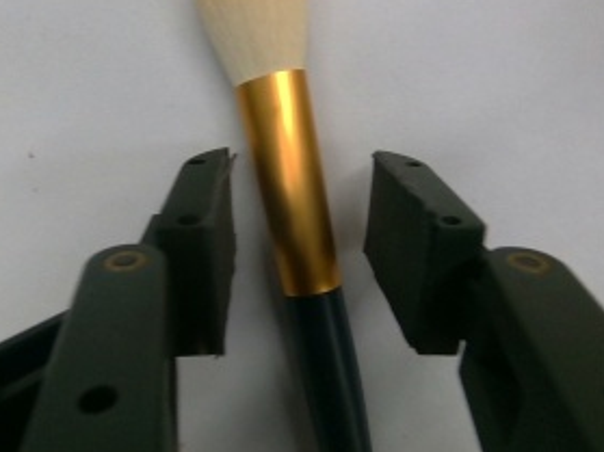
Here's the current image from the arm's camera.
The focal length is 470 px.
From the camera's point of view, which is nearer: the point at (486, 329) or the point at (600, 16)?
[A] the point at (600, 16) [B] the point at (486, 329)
B
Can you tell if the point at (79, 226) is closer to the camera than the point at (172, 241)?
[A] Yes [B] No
B
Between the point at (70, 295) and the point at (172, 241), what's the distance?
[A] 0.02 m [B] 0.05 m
B
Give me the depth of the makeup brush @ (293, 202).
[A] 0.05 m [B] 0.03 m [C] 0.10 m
C
